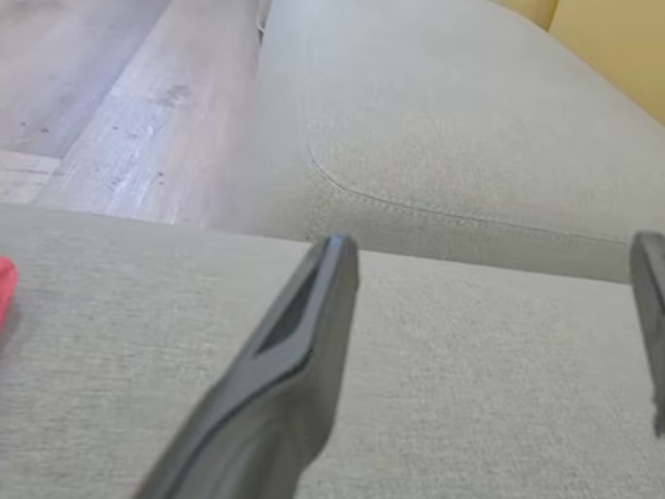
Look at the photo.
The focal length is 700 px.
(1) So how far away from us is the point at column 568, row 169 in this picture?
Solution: 631 millimetres.
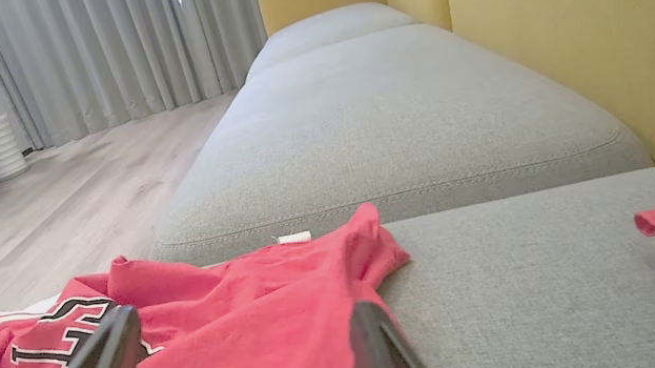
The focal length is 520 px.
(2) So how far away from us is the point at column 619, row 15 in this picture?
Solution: 654 millimetres.
